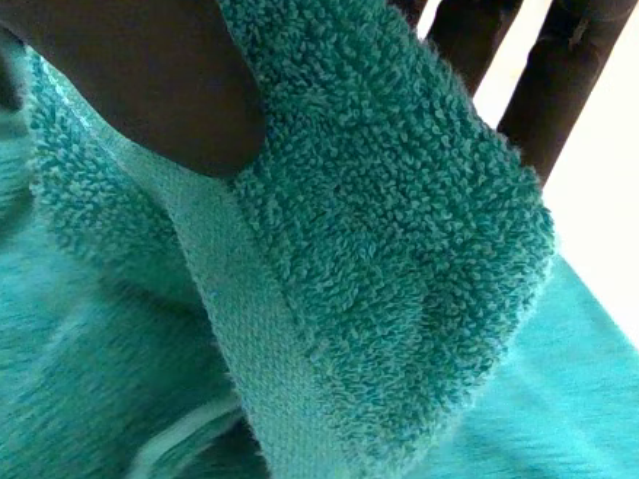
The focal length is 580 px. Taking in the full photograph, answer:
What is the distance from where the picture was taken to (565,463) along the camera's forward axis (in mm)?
239

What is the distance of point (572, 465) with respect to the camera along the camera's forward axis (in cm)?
23.9

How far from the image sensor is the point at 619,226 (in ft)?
1.53

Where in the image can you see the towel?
[364, 238]

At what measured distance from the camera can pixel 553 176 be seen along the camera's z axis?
19.24 inches

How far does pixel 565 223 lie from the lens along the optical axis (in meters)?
0.42

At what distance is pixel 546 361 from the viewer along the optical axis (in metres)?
0.28

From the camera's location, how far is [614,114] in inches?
25.75
